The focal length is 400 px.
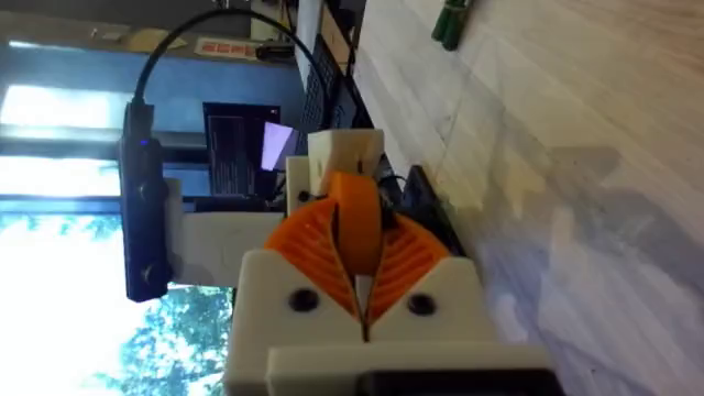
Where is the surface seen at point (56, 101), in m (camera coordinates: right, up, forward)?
(-2.277, 0.682, 3.042)

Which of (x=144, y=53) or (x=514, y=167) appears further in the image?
(x=144, y=53)

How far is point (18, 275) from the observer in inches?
121.22

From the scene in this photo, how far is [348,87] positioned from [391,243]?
2.792 ft

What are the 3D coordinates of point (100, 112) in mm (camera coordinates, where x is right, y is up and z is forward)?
(-2006, 618, 3141)

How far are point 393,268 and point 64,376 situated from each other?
12.203 feet

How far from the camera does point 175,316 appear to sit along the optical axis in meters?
3.243

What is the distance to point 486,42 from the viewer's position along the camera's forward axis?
1.304 ft

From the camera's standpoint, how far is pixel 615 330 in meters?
0.251

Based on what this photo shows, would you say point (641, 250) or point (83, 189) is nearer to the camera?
point (641, 250)

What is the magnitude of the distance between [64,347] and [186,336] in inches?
33.20

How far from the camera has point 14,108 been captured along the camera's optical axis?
302.5 centimetres

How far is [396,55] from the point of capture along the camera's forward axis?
2.131ft

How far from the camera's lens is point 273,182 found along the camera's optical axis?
225.9 centimetres

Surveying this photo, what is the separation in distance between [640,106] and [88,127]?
379.7cm

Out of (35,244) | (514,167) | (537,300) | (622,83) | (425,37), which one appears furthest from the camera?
(35,244)

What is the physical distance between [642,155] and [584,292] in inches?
3.88

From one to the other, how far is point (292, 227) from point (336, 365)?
78 mm

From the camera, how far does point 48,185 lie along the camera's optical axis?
3.246 metres

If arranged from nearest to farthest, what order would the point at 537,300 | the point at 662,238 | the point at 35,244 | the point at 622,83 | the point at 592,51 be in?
the point at 662,238
the point at 622,83
the point at 592,51
the point at 537,300
the point at 35,244

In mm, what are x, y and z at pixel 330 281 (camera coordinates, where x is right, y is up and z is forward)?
(-10, -34, 152)

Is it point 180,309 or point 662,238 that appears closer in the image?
point 662,238

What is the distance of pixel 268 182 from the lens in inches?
88.72
